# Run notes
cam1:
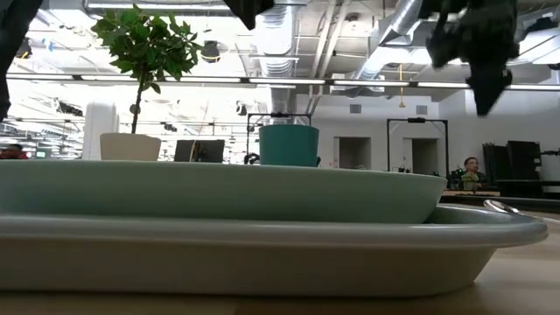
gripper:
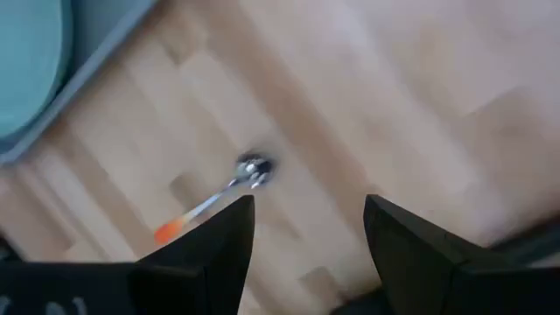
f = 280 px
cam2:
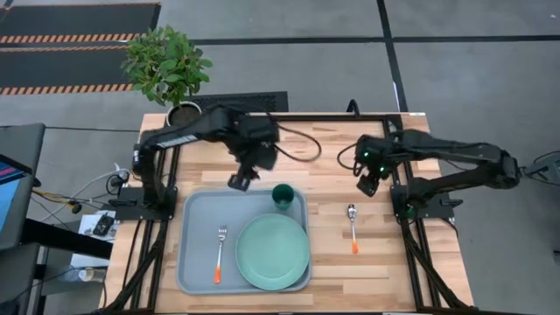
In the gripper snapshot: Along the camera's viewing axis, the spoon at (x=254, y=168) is twenty-seven centimetres out.
